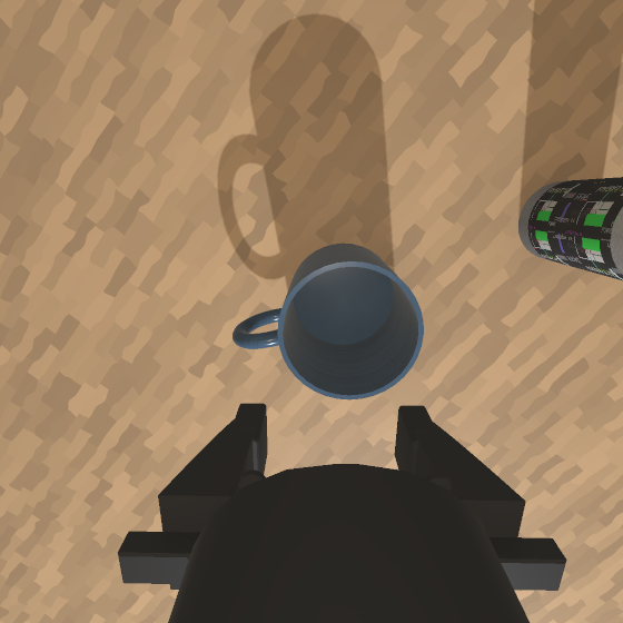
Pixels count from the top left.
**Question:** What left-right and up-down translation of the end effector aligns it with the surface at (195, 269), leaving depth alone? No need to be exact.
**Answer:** 10 centimetres left / 1 centimetre up.

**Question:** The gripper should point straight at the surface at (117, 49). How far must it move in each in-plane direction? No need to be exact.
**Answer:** 14 centimetres left / 16 centimetres up.

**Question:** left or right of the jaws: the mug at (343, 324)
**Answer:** Right.

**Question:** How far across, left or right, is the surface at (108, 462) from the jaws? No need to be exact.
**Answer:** 20 centimetres left.

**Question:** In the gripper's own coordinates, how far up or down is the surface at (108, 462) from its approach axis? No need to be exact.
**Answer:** 17 centimetres down.

